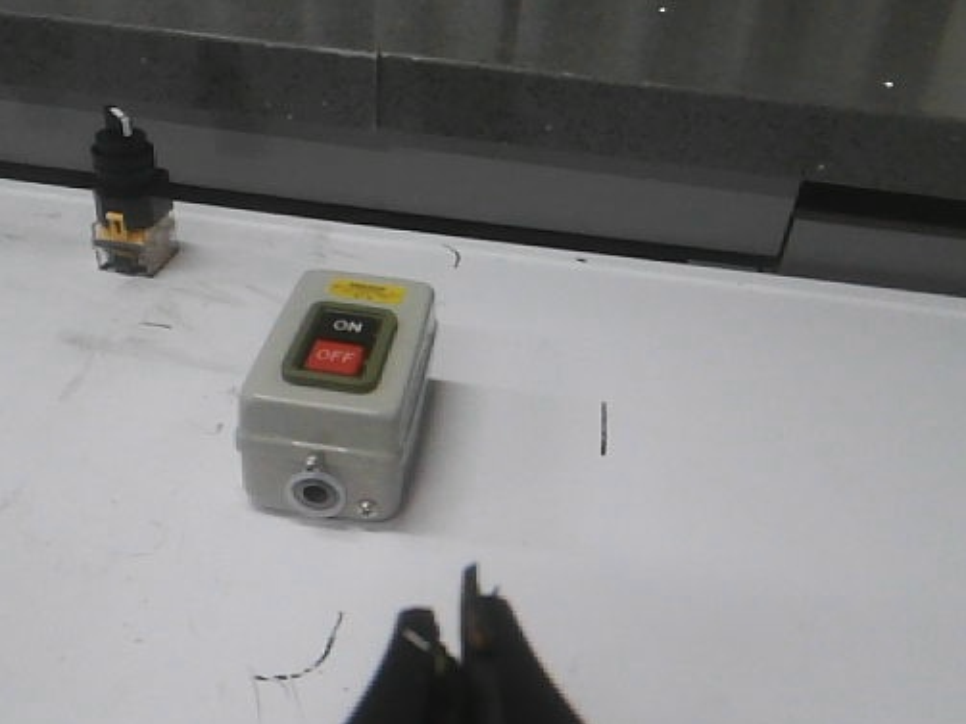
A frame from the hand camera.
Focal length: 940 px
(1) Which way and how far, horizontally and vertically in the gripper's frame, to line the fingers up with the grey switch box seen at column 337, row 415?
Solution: 3.8 centimetres to the left, 3.7 centimetres down
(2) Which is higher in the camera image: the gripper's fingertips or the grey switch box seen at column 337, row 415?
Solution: the grey switch box seen at column 337, row 415
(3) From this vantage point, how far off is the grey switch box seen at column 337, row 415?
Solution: approx. 31.0 centimetres
